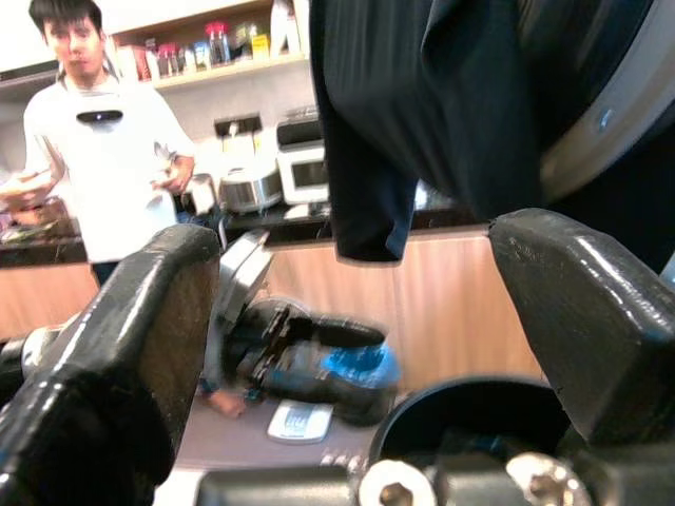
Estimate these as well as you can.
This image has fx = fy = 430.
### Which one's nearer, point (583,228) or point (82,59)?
point (583,228)

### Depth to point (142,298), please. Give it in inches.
2.5

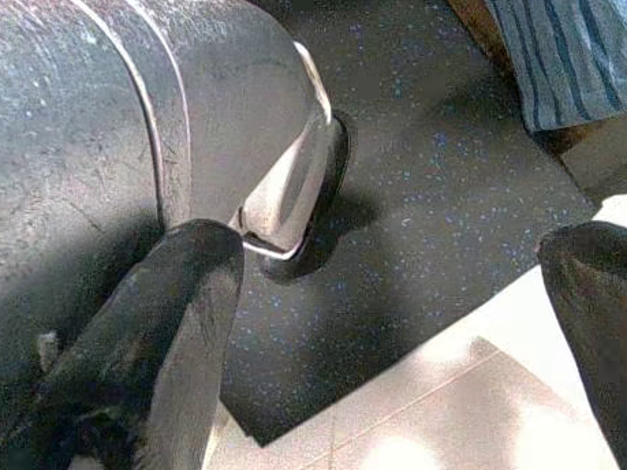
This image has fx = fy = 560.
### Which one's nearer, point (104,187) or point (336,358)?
point (104,187)

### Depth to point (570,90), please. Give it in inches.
18.3

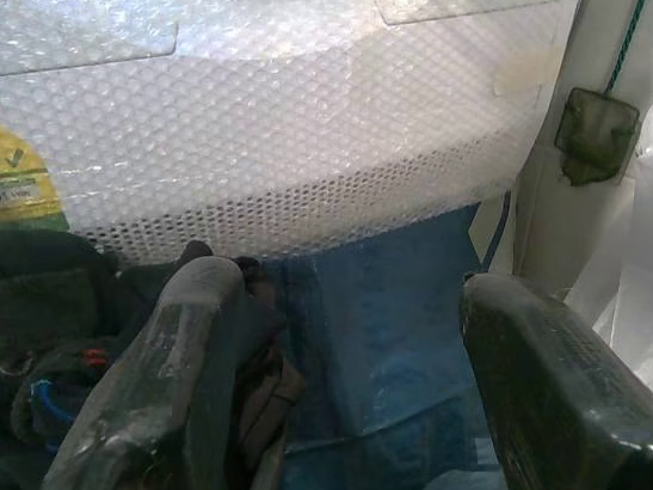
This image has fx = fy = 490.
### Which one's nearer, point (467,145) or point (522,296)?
point (522,296)

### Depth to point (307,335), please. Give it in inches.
16.6

